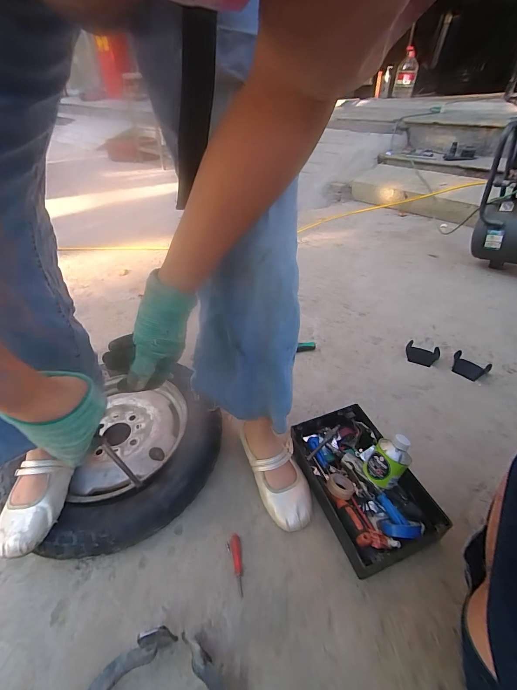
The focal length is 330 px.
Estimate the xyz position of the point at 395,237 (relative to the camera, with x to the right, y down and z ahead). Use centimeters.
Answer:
(68.9, -54.4, 165.3)

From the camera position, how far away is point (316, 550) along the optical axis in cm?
57.8

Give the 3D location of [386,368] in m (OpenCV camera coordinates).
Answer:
(0.357, 0.066, 0.913)

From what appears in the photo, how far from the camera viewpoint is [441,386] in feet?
2.84

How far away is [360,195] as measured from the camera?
2034mm

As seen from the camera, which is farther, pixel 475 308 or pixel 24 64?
pixel 475 308

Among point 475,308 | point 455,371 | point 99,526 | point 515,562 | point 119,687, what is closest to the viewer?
point 515,562

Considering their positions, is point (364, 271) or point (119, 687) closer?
point (119, 687)

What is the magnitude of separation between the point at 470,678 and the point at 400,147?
7.991ft

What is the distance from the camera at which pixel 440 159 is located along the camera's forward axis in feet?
6.14

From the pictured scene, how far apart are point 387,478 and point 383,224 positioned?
1.52m

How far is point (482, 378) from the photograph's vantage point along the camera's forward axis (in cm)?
85.7

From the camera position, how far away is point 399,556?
0.56 m

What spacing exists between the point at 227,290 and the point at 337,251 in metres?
1.24

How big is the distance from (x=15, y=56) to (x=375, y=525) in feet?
2.68

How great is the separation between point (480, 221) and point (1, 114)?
4.506ft

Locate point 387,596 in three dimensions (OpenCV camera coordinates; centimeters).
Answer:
(20.4, 39.7, 51.9)

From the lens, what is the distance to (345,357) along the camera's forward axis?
973mm

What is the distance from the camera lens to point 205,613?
0.52 m

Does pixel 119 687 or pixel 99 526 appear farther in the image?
pixel 99 526

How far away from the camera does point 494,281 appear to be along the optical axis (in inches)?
47.19

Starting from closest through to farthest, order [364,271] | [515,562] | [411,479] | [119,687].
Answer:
[515,562] < [119,687] < [411,479] < [364,271]

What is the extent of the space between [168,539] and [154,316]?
18.52 inches
